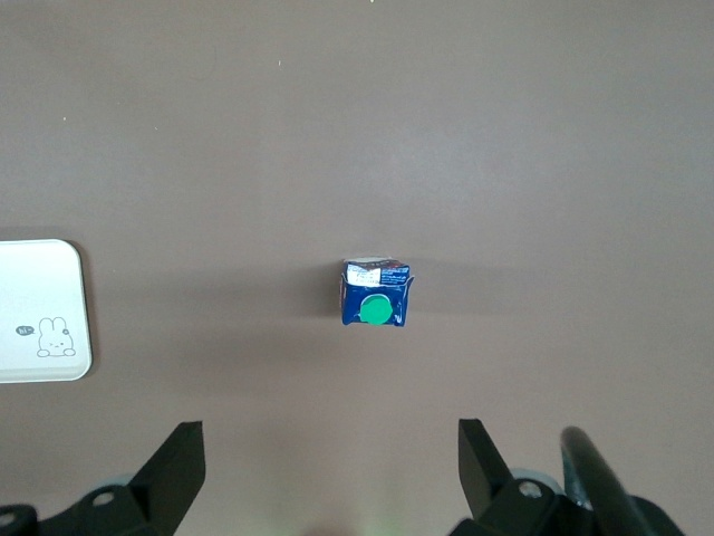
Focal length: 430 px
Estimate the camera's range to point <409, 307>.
Somewhere near 66.3 cm.

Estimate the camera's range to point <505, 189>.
Somewhere near 63.9 cm.

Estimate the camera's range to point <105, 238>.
Somewhere near 65.0 cm.

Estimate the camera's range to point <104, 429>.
Somewhere near 69.1 cm.

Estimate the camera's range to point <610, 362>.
Somewhere near 67.4 cm.

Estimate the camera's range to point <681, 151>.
Somewhere near 63.1 cm.

